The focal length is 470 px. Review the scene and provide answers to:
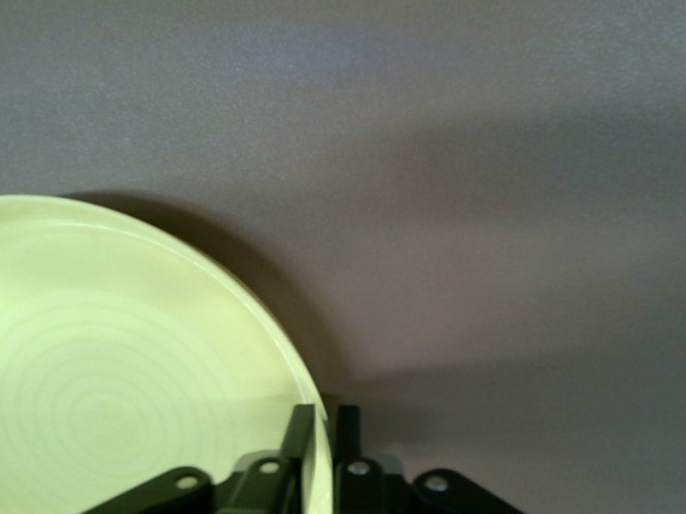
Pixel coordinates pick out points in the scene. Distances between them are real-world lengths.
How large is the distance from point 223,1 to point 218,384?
0.404 feet

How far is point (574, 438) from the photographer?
6.19 inches

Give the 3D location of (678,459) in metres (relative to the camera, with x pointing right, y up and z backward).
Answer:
(0.115, -0.070, -0.154)

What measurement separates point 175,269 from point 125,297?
22 mm

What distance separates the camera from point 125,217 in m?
0.14

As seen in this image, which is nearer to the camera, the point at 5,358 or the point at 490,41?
the point at 490,41

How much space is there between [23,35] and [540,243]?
0.17 meters

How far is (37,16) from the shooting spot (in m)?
0.15

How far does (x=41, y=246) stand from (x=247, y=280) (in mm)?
69

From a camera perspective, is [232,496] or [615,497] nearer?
[232,496]

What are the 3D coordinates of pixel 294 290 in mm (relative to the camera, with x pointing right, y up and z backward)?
(-16, -11, -158)

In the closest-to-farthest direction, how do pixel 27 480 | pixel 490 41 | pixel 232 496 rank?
pixel 232 496 < pixel 490 41 < pixel 27 480

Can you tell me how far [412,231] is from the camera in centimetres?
14.8

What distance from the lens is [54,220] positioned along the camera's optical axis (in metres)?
0.15

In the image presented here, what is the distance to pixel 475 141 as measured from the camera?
13.9cm

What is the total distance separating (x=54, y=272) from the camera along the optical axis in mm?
160

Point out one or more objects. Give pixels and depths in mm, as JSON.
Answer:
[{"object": "plate", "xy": [116, 374], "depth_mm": 170}]

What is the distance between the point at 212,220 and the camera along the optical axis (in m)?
0.16
